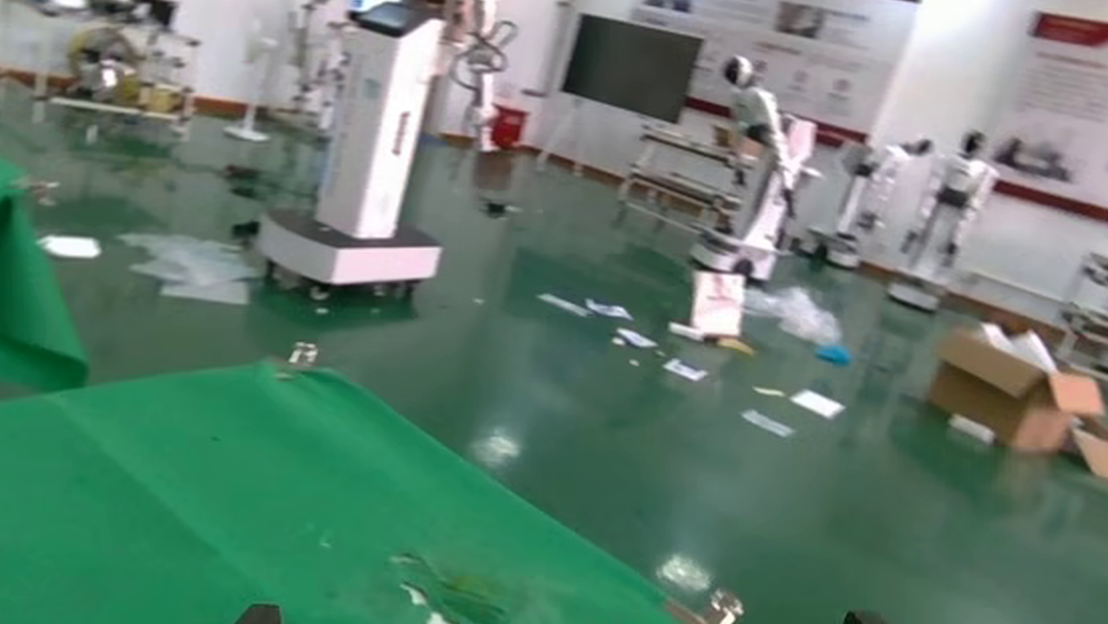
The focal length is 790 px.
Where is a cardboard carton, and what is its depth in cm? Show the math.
Position in the image: (982, 385)
Edges: (997, 439), (1028, 362)
Size in the image = √((1028 - 997)² + (439 - 362)²) = 83 px
Actual size ≈ 38.6 cm
Distance from the camera = focal length × actual size / size in the image = 790 × 38.6 / 83 = 367.4 cm
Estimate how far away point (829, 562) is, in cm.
239.1
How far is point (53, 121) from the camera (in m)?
4.528
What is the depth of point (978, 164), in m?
5.723
